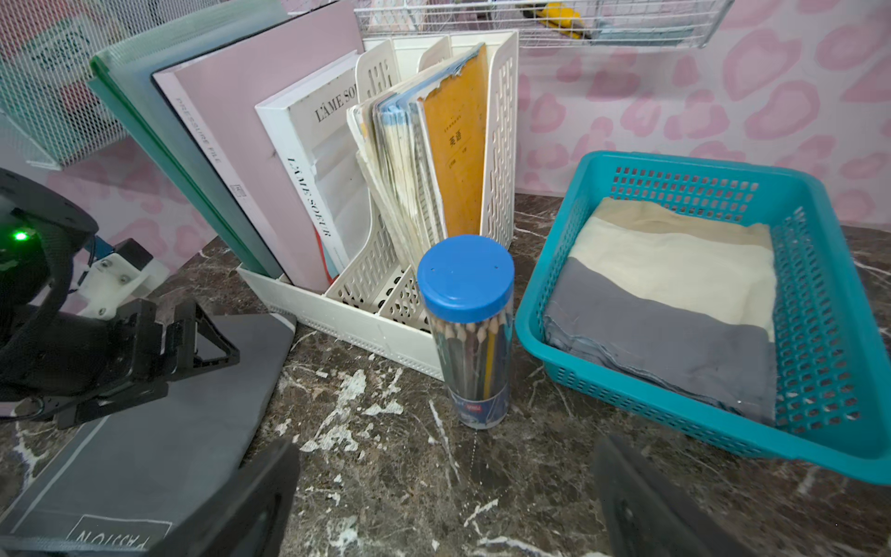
Determine whether the white slotted plastic file organiser located at column 363, row 294 is within 75 cm of the end-effector fingertips. Reply YES or NO. YES.
